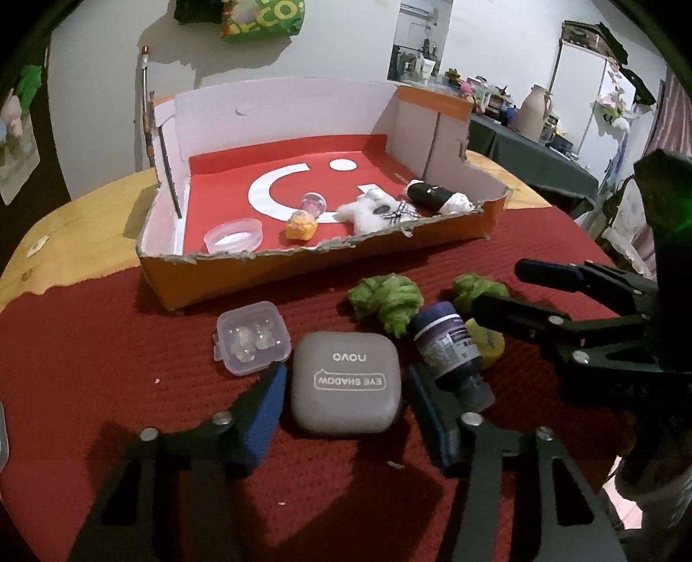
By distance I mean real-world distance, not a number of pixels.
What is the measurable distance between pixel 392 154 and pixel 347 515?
37.5cm

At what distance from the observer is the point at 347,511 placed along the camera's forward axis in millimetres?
85

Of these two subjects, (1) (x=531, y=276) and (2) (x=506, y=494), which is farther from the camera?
(1) (x=531, y=276)

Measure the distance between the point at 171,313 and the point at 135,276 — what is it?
5.9 cm

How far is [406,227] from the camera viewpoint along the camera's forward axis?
0.13 m

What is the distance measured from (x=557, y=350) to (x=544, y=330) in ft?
0.06

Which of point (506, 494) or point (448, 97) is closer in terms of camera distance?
point (506, 494)

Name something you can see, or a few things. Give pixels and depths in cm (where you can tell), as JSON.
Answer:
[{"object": "grey eye-shadow case", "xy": [344, 381], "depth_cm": 10.5}, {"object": "open cardboard box", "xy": [467, 225]}, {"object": "white plush", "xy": [373, 212], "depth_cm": 20.0}, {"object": "yellow cap", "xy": [488, 342], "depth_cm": 13.1}, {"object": "clear small box", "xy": [252, 342]}, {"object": "small yellow toy", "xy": [300, 225], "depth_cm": 16.6}]

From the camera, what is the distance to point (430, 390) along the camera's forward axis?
0.09 m

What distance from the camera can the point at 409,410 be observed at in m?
0.12

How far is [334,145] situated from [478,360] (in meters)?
0.30

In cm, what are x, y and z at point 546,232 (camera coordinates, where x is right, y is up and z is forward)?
(25.9, 8.6, 26.5)

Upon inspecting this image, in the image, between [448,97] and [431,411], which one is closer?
[431,411]

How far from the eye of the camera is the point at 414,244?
0.573 ft

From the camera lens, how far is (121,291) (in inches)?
5.56

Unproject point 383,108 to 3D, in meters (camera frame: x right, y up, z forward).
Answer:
(0.047, 0.245, 0.275)

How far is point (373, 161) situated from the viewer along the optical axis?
0.985 feet

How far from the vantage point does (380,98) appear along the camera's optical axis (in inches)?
10.38
